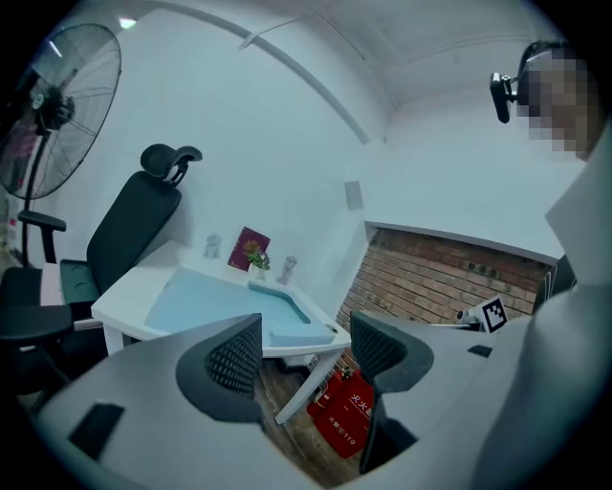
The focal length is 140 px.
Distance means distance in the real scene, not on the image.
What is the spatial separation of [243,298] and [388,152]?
154.1cm

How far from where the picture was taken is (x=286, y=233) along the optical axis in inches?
34.97

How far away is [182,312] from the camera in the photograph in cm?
24.6

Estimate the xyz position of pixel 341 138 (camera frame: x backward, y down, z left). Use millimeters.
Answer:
(-957, -816, -276)

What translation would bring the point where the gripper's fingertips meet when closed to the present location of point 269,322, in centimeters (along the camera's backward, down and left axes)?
(-27.6, 17.8, 11.7)

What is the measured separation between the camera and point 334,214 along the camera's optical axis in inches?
41.64

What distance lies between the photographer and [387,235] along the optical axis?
100.0 cm

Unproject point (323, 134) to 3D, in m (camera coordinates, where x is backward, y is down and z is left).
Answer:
(-0.874, -0.771, -0.123)

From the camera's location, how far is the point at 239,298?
449mm

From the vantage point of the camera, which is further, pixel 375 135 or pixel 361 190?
pixel 375 135

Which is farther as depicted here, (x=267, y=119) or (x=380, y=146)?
(x=380, y=146)

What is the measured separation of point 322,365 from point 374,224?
0.943 metres

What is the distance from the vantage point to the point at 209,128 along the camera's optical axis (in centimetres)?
53.1

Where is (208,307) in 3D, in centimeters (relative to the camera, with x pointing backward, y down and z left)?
(-31.8, 16.8, 25.4)

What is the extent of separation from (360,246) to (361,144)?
0.895 meters

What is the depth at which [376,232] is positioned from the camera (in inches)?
42.80

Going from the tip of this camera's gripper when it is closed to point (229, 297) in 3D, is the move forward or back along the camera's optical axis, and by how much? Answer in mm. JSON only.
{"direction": "forward", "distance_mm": 311}

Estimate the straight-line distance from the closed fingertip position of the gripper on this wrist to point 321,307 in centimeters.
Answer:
96.4

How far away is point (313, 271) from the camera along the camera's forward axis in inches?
41.61

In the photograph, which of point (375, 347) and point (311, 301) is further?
point (311, 301)

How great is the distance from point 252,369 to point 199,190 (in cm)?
79.0

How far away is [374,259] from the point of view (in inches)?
39.80

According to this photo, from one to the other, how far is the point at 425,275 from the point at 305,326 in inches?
30.46

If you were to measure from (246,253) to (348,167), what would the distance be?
3.184 ft

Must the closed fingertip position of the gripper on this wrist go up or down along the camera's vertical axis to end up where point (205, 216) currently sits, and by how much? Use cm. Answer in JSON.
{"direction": "up", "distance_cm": 18.8}

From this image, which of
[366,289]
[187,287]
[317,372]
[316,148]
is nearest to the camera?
[187,287]

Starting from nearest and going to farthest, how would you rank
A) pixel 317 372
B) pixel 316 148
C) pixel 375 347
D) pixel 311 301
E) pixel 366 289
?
1. pixel 375 347
2. pixel 317 372
3. pixel 311 301
4. pixel 316 148
5. pixel 366 289
